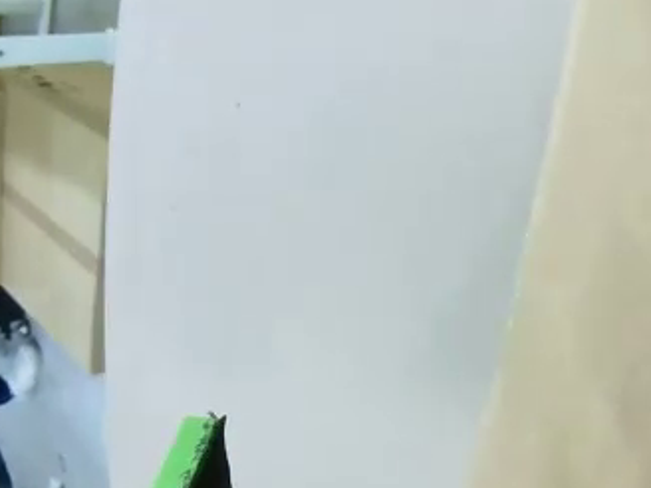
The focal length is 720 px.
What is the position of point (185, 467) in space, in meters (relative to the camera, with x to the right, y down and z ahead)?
(-0.025, 0.040, 0.123)

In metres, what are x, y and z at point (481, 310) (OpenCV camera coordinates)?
(0.073, 0.031, 0.331)

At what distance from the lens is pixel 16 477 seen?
2972 mm

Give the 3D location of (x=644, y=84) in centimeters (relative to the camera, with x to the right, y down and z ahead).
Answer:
(7.0, -3.6, 14.5)

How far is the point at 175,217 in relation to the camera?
0.467m

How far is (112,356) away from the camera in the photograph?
0.551 m

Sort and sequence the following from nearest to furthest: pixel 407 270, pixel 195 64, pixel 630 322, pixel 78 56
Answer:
pixel 630 322
pixel 407 270
pixel 195 64
pixel 78 56

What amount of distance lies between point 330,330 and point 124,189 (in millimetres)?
200

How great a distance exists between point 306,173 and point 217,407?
0.604 feet

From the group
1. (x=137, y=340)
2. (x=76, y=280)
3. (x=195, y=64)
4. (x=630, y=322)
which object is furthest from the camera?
(x=76, y=280)

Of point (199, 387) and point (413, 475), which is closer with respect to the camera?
point (413, 475)

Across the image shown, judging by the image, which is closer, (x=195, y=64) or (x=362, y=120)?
(x=362, y=120)

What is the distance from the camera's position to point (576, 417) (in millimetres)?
156

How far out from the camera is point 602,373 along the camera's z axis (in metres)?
0.146

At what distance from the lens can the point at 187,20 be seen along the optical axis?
42.7 cm

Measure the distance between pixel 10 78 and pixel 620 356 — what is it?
5.871 feet

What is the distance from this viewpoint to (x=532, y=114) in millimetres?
297

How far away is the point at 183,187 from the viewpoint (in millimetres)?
456

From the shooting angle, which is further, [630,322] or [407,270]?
[407,270]

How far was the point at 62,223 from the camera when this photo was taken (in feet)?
5.232

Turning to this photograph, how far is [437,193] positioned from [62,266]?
1.463 m

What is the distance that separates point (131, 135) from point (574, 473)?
15.84 inches

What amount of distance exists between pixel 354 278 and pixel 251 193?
0.085 m
